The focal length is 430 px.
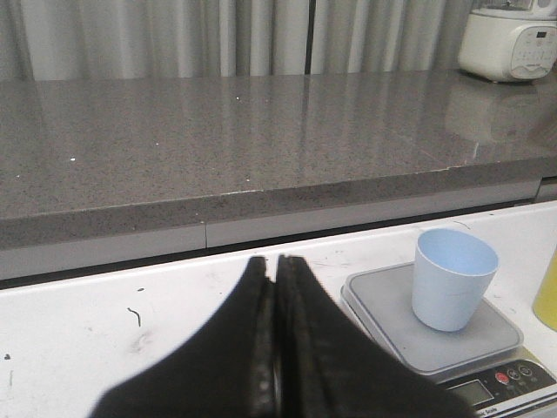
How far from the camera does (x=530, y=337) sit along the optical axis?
0.48m

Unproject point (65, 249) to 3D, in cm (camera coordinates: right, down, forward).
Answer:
(-26.5, 7.4, 53.3)

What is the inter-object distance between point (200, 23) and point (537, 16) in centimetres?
85.9

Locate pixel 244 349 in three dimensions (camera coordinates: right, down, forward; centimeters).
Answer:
(-0.6, 2.7, 7.3)

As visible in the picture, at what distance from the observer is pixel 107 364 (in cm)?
43.0

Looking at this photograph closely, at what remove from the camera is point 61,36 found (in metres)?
1.01

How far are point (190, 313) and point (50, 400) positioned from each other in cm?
15.6

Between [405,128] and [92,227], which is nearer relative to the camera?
[92,227]

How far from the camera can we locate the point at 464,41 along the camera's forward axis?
4.072ft

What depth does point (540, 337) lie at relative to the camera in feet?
1.58

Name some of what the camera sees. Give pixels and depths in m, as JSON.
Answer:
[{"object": "scale", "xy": [392, 318], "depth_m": 0.448}, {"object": "white appliance", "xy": [513, 44], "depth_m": 1.096}]

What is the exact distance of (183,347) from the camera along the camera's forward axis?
73mm

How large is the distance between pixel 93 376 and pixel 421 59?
4.051 ft

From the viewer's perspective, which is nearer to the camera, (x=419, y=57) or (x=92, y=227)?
(x=92, y=227)

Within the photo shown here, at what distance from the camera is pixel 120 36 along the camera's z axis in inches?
40.47

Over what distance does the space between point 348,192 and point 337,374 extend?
0.56m

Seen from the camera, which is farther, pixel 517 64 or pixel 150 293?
pixel 517 64

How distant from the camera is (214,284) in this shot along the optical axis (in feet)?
1.79
